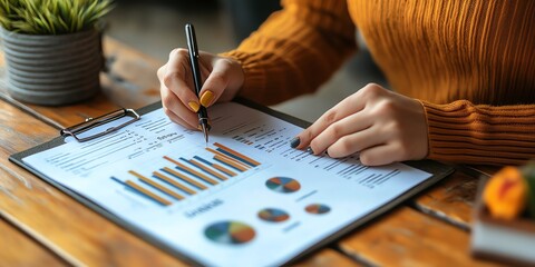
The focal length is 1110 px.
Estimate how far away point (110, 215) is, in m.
0.986
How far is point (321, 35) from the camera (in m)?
1.429
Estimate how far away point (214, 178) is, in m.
1.033
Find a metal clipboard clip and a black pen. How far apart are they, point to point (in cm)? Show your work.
Metal clipboard clip: at (100, 122), depth ≈ 115.7 cm
Black pen: at (196, 77), depth ≈ 116.8 cm
Offset in the image plane ≈ 11.0 cm
Depth offset = 116.8 − 115.7 = 1.1 cm
Straight-line distance = √(offset in the image plane² + depth offset²) = √(11.0² + 1.1²) = 11.1 cm
